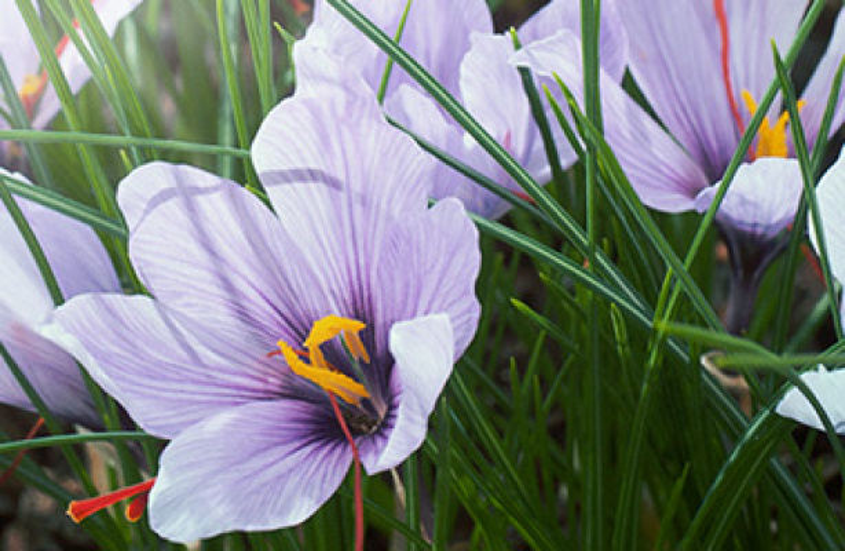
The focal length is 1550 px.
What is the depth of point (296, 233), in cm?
21.3
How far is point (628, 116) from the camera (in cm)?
24.3
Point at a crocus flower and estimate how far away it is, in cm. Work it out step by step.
Location: (284, 314)
Endpoints: (156, 529), (399, 132)
Apparent size = √((399 - 156)² + (529 - 132)²) = 465 px
Real size ≈ 6.3 cm
Distance from the camera = focal length × real size / apparent size = 1550 × 6.3 / 465 = 21.0 cm
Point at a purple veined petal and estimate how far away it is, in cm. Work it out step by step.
Location: (160, 361)
Endpoints: (47, 325), (273, 397)
Apparent size = √((273 - 47)² + (397 - 325)²) = 237 px
Real size ≈ 3.2 cm
Distance from the camera = focal length × real size / apparent size = 1550 × 3.2 / 237 = 20.9 cm
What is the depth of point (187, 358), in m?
0.214
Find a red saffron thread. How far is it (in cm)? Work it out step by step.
Location: (109, 500)
Endpoints: (68, 514), (152, 488)
Apparent size = √((152 - 68)² + (514 - 488)²) = 88 px
Real size ≈ 1.2 cm
Distance from the camera = focal length × real size / apparent size = 1550 × 1.2 / 88 = 21.1 cm
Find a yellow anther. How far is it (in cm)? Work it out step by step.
Location: (325, 376)
Endpoints: (278, 345), (368, 397)
Apparent size = √((368 - 278)² + (397 - 345)²) = 104 px
Real size ≈ 1.4 cm
Distance from the camera = focal length × real size / apparent size = 1550 × 1.4 / 104 = 20.9 cm
